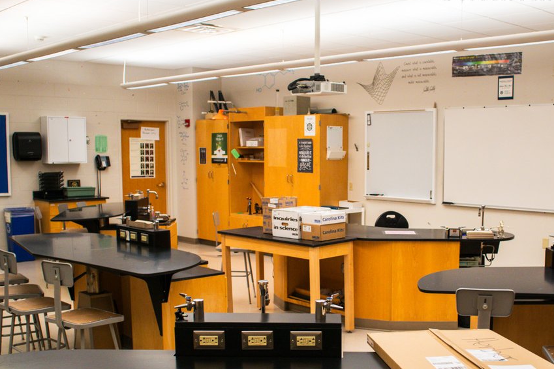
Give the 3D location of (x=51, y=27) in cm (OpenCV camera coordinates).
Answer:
(-247, -172, 744)

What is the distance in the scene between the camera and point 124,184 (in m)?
11.5

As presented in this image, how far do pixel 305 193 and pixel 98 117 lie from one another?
3.93 m

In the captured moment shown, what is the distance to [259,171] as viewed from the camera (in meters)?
11.4

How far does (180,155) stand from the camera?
39.0 ft

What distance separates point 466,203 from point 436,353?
19.7 feet

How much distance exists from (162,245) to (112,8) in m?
2.43

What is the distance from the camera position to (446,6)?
19.1 ft

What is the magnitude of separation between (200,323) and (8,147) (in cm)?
862

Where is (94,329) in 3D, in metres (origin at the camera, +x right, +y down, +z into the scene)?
(-1.52, 1.23, 5.37)

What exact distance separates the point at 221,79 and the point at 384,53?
575cm

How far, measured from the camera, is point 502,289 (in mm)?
3349

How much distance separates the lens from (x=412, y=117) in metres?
8.57

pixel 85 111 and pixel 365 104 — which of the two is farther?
pixel 85 111

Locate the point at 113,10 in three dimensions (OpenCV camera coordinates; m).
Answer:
(-1.54, -1.66, 6.40)

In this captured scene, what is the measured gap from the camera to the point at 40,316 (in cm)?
691

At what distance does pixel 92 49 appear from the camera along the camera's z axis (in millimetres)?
8887

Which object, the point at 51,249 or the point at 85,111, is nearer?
the point at 51,249

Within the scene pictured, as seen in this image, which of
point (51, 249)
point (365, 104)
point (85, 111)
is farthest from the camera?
point (85, 111)

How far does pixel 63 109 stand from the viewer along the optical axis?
10.7 metres

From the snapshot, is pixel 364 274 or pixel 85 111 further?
pixel 85 111

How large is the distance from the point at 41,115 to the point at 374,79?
5274 mm

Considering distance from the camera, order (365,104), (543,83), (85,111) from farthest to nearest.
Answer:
(85,111), (365,104), (543,83)
